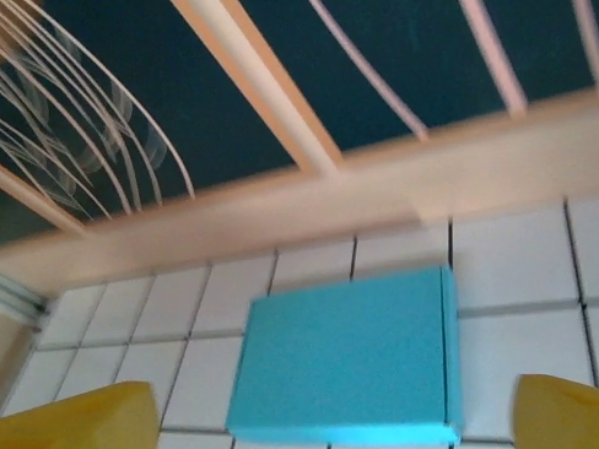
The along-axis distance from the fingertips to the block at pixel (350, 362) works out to 23 cm.
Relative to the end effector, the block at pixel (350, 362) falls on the right.
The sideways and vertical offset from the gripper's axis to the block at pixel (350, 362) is 2 cm right and 20 cm down.
